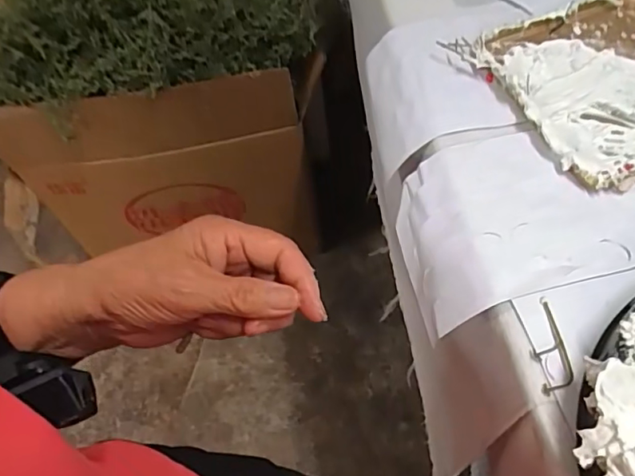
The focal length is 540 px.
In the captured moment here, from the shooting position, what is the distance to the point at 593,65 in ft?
1.540

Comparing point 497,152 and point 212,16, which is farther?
point 212,16

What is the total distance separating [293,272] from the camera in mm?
305

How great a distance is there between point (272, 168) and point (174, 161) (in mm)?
169

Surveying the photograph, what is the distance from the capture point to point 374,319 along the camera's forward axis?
1135 millimetres

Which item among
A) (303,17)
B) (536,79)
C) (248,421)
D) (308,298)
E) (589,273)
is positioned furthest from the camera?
(248,421)

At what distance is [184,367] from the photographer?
3.664 ft

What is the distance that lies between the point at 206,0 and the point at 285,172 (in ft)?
1.019

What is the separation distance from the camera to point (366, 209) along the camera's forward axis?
1.180 m

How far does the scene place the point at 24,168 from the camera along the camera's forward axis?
950 millimetres

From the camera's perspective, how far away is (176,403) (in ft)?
3.533

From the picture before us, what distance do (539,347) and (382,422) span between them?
2.462 feet

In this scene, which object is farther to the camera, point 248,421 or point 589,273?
point 248,421

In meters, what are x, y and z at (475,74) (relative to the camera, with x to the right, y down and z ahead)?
(0.140, -0.142, 0.475)

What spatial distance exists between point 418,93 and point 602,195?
0.606ft

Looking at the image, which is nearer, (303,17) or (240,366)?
(303,17)

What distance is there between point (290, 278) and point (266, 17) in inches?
25.62

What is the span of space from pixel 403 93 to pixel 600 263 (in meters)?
0.234

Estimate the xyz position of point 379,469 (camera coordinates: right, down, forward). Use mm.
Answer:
(116, 437, 967)

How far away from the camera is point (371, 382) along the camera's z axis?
1058 mm

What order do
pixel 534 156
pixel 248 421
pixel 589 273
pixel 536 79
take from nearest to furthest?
pixel 589 273 → pixel 534 156 → pixel 536 79 → pixel 248 421

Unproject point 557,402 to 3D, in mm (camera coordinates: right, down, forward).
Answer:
(147, 101, 304)

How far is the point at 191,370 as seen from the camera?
1.114 meters
